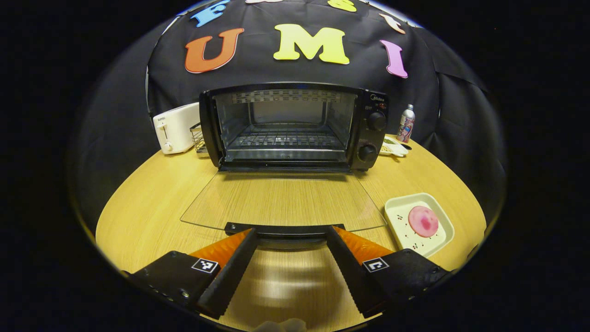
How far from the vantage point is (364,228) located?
182mm

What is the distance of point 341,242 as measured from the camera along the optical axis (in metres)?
0.107

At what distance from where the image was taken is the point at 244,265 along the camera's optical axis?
9.0 cm

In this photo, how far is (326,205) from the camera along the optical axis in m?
0.225

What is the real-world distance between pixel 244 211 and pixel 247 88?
0.217 meters

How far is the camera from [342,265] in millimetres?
87

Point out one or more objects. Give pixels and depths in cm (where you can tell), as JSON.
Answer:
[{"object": "black bar handle", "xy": [285, 228], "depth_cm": 15.3}, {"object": "clear glass oven door", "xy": [283, 200]}, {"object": "black electric toaster oven", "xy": [295, 127]}, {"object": "square cream plate", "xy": [435, 240]}, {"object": "round pink patty", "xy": [423, 221]}, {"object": "round pale wooden desk", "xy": [152, 198]}]

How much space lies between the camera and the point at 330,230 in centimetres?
13.7

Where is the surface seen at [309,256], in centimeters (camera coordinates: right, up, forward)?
(1.9, -12.3, 15.1)

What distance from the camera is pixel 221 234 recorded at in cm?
17.2

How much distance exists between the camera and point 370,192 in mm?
246

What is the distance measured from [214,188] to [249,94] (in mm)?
203

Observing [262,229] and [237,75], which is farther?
[237,75]

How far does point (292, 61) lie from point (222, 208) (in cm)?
63.2

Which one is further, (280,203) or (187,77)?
(187,77)

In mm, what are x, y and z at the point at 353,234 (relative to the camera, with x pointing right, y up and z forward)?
(57, -71, 118)

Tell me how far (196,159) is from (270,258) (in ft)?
1.116

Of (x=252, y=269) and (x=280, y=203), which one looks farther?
(x=280, y=203)
